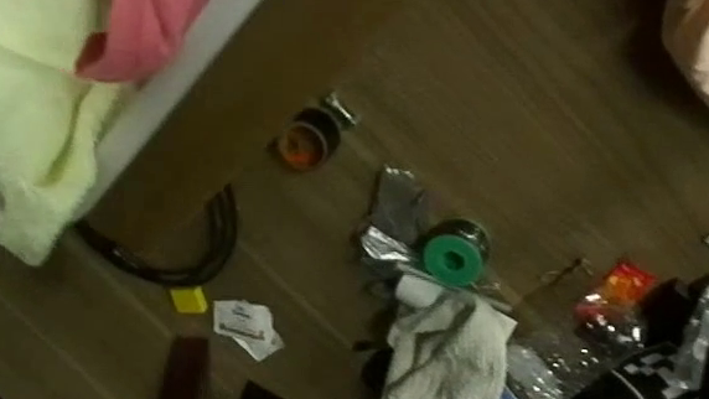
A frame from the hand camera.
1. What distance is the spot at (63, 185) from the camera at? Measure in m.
Around 0.363 m.
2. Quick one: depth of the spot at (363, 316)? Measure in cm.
Around 85.7 cm.
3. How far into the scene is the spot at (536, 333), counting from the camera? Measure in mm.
Around 784 mm.
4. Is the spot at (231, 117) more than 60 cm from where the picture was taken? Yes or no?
No.
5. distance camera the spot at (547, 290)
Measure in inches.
Around 30.2 in.
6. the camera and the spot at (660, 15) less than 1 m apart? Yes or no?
Yes.
